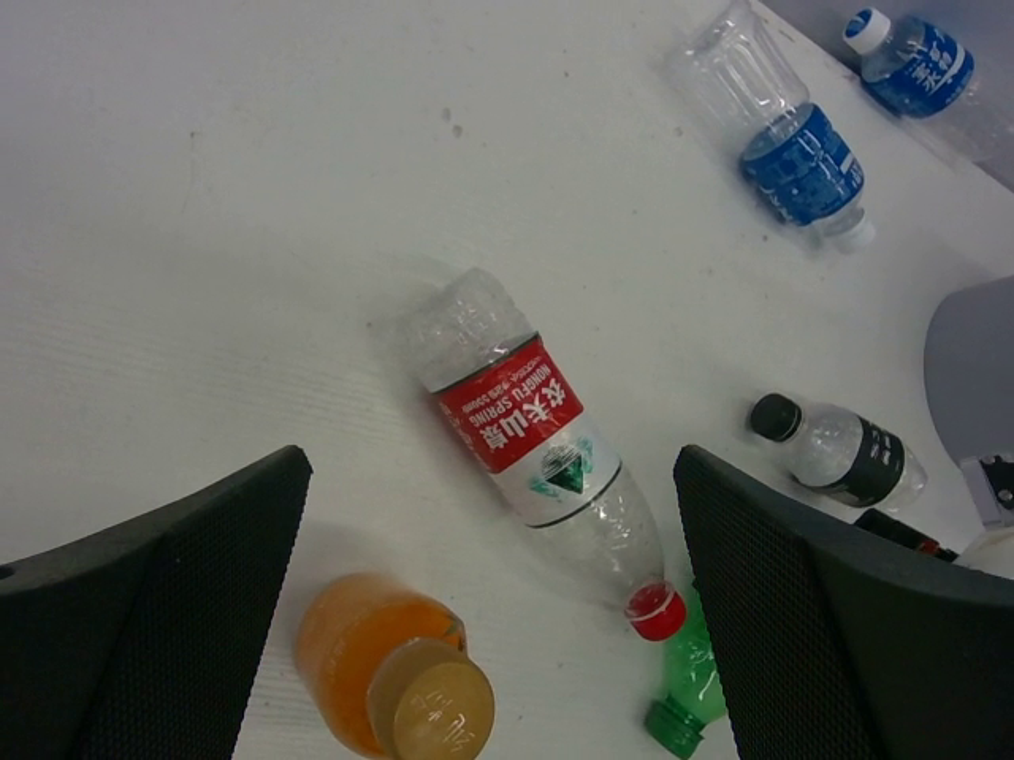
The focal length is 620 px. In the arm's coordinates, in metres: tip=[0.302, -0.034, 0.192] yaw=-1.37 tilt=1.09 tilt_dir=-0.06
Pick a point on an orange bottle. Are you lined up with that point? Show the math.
Orange bottle: at (392, 680)
Going straight down, the gripper lands at: (328, 493)
Error right in the picture ~ 0.004 m
Error up in the picture ~ -0.064 m
Picture right, in the arm's axes = (cos(yaw), sin(yaw)) = (cos(-1.37), sin(-1.37)) = (0.199, -0.980)
Picture up, in the arm's axes = (-sin(yaw), cos(yaw)) = (0.980, 0.199)
Move = error right * picture right + error up * picture up = 0.004 * (0.199, -0.980) + (-0.064) * (0.980, 0.199) = (-0.062, -0.017) m
Goal = tip + move = (0.302, -0.034) + (-0.062, -0.017) = (0.240, -0.051) m
Distance to move = sqrt((-0.062)**2 + (-0.017)**2) = 0.064 m
Lined up (within 0.02 m)? 0.064 >= 0.02, so no
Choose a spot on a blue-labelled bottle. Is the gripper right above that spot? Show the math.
Blue-labelled bottle: at (734, 75)
Going straight down, the gripper lands at: (328, 493)
Error right in the picture ~ 0.249 m
Error up in the picture ~ 0.290 m
Picture right, in the arm's axes = (cos(yaw), sin(yaw)) = (cos(-1.37), sin(-1.37)) = (0.199, -0.980)
Picture up, in the arm's axes = (-sin(yaw), cos(yaw)) = (0.980, 0.199)
Move = error right * picture right + error up * picture up = 0.249 * (0.199, -0.980) + 0.290 * (0.980, 0.199) = (0.334, -0.186) m
Goal = tip + move = (0.302, -0.034) + (0.334, -0.186) = (0.636, -0.220) m
Distance to move = sqrt(0.334**2 + (-0.186)**2) = 0.382 m
Lined up (within 0.02 m)? 0.382 >= 0.02, so no
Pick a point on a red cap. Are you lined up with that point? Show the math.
Red cap: at (656, 610)
Going straight down, the gripper lands at: (328, 493)
Error right in the picture ~ 0.174 m
Error up in the picture ~ -0.064 m
Picture right, in the arm's axes = (cos(yaw), sin(yaw)) = (cos(-1.37), sin(-1.37)) = (0.199, -0.980)
Picture up, in the arm's axes = (-sin(yaw), cos(yaw)) = (0.980, 0.199)
Move = error right * picture right + error up * picture up = 0.174 * (0.199, -0.980) + (-0.064) * (0.980, 0.199) = (-0.028, -0.183) m
Goal = tip + move = (0.302, -0.034) + (-0.028, -0.183) = (0.274, -0.217) m
Distance to move = sqrt((-0.028)**2 + (-0.183)**2) = 0.185 m
Lined up (within 0.02 m)? 0.185 >= 0.02, so no
